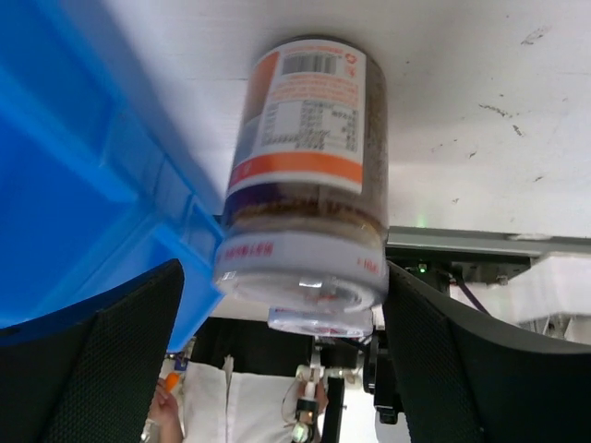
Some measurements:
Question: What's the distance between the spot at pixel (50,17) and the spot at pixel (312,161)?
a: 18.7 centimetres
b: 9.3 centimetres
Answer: b: 9.3 centimetres

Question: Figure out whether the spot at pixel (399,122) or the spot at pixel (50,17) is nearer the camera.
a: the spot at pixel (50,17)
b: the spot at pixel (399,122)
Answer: a: the spot at pixel (50,17)

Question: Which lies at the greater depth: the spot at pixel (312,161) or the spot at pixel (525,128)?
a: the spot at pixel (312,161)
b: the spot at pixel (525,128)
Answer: b: the spot at pixel (525,128)

